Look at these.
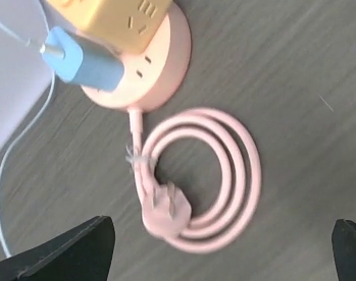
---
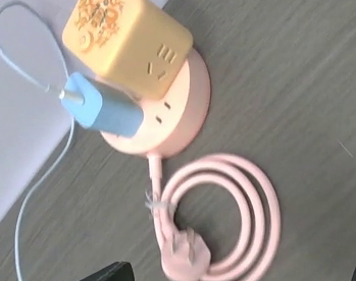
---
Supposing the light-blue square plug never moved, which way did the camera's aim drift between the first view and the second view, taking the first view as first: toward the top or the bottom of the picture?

the top

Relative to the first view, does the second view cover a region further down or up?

up

